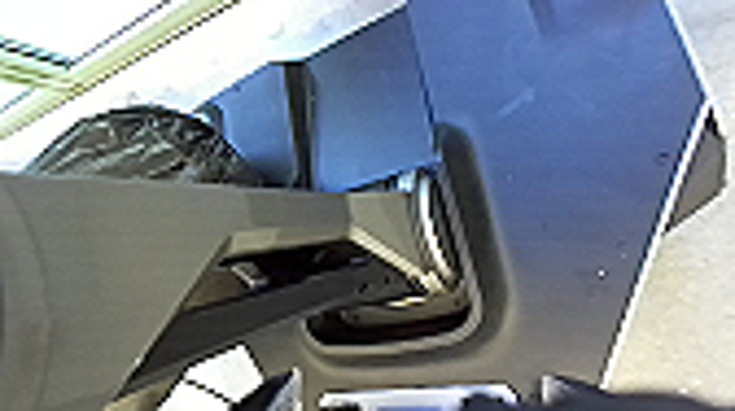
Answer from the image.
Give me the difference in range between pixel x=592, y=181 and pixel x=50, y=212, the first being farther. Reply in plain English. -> With pixel x=50, y=212 set to zero depth, pixel x=592, y=181 sits at 235 mm.
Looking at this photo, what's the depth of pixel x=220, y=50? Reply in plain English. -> Pixel x=220, y=50 is at a depth of 974 mm.
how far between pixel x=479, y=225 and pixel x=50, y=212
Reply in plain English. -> distance from pixel x=479, y=225 to pixel x=50, y=212 is roughly 335 mm
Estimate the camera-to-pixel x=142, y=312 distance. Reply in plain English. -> Pixel x=142, y=312 appears at a camera distance of 144 mm.
